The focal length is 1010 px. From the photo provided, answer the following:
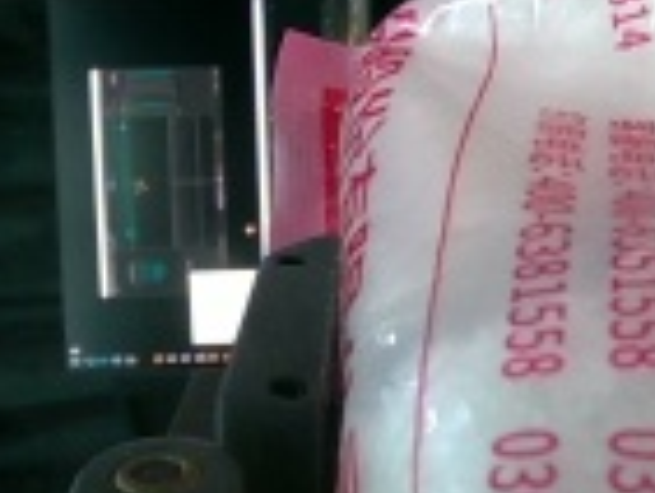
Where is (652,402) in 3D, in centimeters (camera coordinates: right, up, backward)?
(2.4, -1.2, -7.3)

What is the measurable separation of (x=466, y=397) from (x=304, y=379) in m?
0.021

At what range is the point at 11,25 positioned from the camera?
2613 millimetres

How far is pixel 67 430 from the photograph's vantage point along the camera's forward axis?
8.722 feet

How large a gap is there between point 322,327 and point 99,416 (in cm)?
264.3

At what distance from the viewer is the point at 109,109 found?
2.182 metres

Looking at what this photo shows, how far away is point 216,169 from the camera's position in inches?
84.93

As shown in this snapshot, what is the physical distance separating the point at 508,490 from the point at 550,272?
21 mm

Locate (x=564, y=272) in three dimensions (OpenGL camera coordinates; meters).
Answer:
(0.020, -0.002, -0.086)

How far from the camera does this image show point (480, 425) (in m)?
0.077

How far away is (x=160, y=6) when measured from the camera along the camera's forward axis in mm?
2168

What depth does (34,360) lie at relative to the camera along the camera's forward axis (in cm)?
266.5

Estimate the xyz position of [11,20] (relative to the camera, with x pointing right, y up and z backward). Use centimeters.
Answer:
(-77.5, 55.3, -261.3)

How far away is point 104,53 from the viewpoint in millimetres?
2186

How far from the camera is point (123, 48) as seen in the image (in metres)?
2.181
